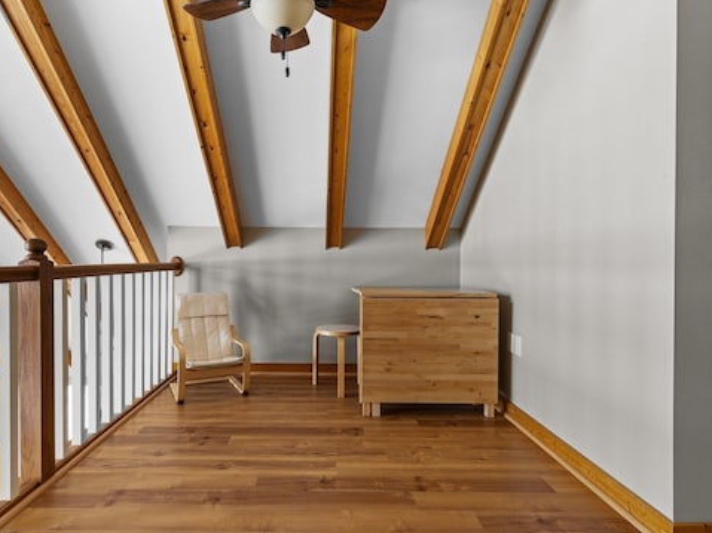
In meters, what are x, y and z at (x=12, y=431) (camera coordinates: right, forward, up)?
(-1.36, 2.09, -0.65)

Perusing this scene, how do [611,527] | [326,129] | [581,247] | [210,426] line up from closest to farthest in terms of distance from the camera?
[611,527] < [581,247] < [210,426] < [326,129]

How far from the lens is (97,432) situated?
9.53 feet

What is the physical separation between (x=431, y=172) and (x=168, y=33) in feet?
6.96

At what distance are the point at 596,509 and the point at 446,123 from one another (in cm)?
249

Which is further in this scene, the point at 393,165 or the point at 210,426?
the point at 393,165

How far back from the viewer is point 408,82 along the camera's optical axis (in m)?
3.47

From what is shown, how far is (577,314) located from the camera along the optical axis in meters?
2.63

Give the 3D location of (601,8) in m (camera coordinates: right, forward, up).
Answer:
(1.04, 2.42, 1.11)

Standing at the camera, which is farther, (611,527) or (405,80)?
(405,80)

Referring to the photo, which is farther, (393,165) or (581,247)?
(393,165)

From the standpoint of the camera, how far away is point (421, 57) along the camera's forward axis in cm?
331

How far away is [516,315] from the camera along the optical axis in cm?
342

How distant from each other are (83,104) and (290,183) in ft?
5.12

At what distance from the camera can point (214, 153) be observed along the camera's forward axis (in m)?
3.68

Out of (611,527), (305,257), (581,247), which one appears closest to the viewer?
(611,527)

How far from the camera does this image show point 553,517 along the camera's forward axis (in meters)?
2.16

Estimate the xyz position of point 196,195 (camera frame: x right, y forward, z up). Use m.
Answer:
(-1.28, 4.31, 0.57)

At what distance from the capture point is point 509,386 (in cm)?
353

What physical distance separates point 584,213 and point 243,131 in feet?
7.52

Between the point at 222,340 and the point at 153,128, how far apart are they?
1.64 m

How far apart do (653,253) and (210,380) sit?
114 inches

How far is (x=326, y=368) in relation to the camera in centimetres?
479
